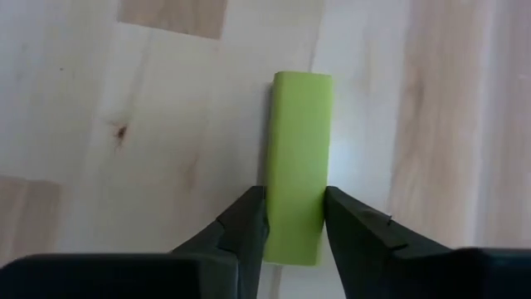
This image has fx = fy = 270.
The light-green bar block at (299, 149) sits 0.8 in from the gripper's fingertips.
